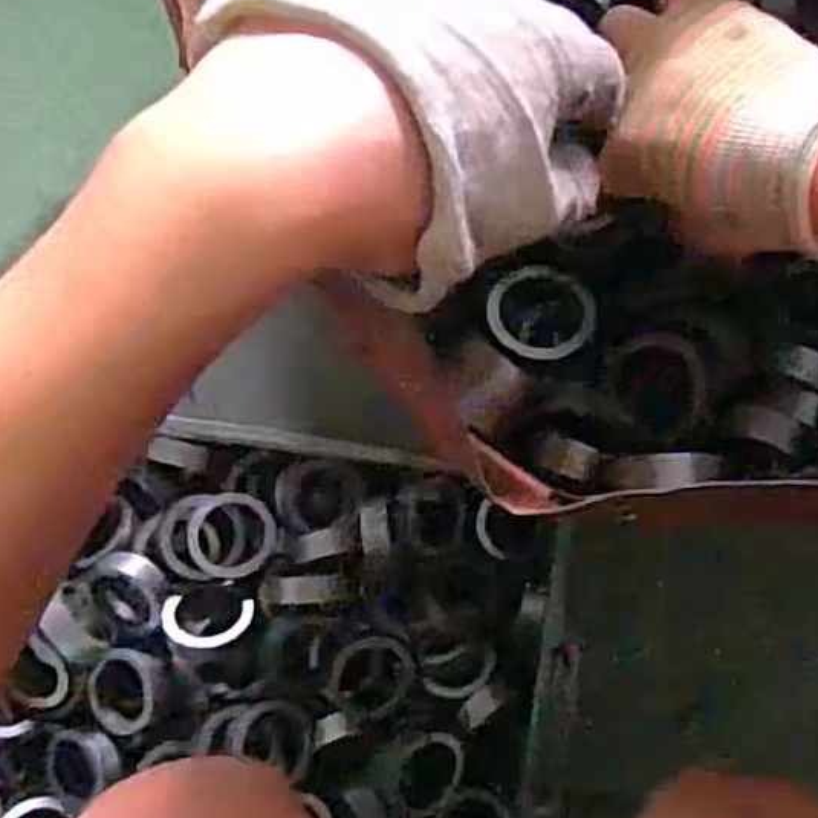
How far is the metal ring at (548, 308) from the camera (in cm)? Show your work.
Opposite edges: (485, 313), (597, 313)
Physical span ≈ 5.5 cm
Span in pixels = 597 - 485 = 112 px
Focal length ≈ 940 px
Distance = focal length * physical span / span in pixels = 940 * 5.5 / 112 = 46.2 cm
